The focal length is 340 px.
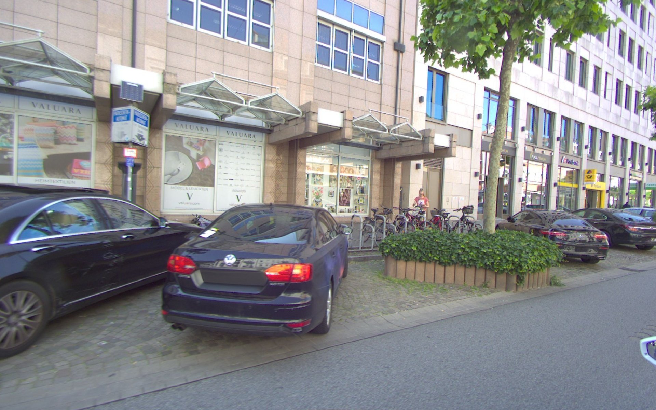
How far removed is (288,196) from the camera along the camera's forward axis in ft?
46.8

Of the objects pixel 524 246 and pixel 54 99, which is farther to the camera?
pixel 54 99

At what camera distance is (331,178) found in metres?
15.6

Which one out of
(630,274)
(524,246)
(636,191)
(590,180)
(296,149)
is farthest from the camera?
(636,191)

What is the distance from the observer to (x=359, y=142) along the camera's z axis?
15.1m

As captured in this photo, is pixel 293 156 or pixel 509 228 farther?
pixel 293 156

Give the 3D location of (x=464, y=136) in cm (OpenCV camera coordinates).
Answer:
(787, -399, 1977)

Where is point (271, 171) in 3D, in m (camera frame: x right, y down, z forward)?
(-2.30, -1.35, 13.20)

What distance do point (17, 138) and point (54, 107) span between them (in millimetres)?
1240

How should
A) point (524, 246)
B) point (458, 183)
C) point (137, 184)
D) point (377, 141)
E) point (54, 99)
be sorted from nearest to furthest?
point (524, 246), point (54, 99), point (137, 184), point (377, 141), point (458, 183)

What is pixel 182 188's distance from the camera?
11.7m

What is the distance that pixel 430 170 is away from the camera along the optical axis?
18481 mm

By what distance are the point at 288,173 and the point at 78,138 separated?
709 cm

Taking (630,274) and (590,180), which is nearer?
(630,274)

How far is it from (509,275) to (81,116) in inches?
473

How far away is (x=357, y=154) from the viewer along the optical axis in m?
15.7

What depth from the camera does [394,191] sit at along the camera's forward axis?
16808 millimetres

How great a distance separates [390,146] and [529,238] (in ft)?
29.3

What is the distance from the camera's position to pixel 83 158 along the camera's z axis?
399 inches

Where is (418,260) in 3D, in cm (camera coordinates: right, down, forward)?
(173, 99, 662)

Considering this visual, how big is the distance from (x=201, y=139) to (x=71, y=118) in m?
3.66

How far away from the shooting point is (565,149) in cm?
2670

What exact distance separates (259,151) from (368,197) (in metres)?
5.71
